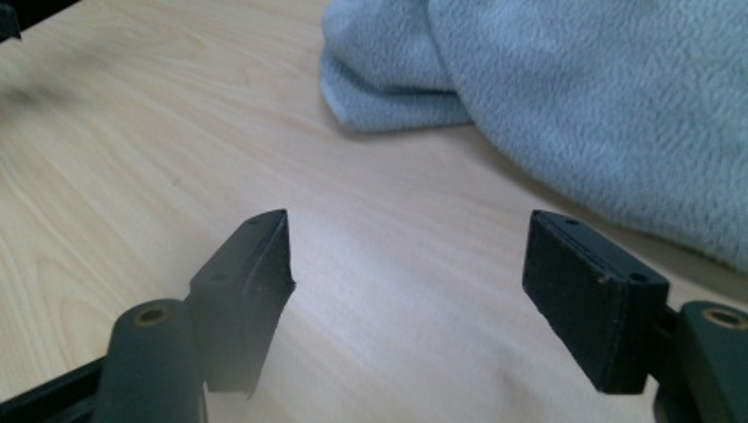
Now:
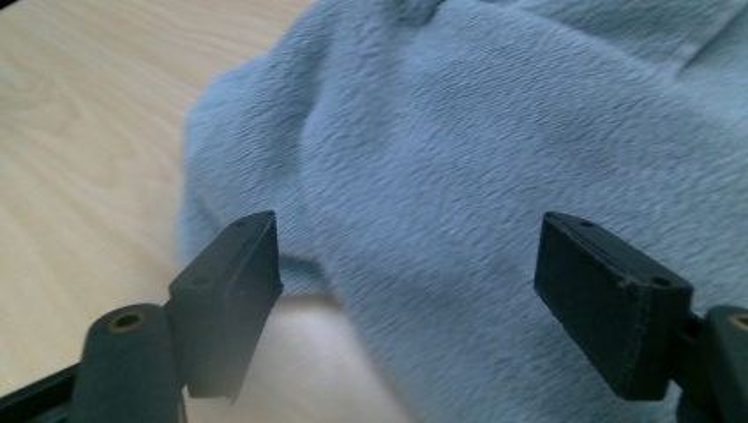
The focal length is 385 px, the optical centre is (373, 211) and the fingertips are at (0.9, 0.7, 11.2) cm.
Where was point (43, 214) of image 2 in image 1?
[195, 105]
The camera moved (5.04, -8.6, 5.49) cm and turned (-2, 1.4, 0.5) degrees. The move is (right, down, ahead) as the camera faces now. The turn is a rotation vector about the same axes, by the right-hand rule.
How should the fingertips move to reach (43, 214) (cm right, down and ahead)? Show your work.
Same point in image 1: (195, 105)
Lens distortion: small
Without the rotation = (195, 105) rotated by (2, -1.4, -0.5) degrees = (181, 91)
Parallax in x = 181 - 43 = 138 px
Pixels from centre = 181 - 373 = -192 px
Depth = (focal length * move right - pixels from centre * move ahead) / parallax = (385 * 5.04 - (-192) * 5.49) / 138 = (1940.4 - (-1054.08)) / 138 = 2994.48 / 138 = 21.7 cm
Right of the camera: about -18.8 cm
Down from the camera: about 0.2 cm
From the fingertips = (right, down, depth) - fingertips = (-18.8, 0.2, 21.7) - (0.9, 0.7, 11.2) = (-19.7, -0.5, 10.5) cm
Between the fingers? no
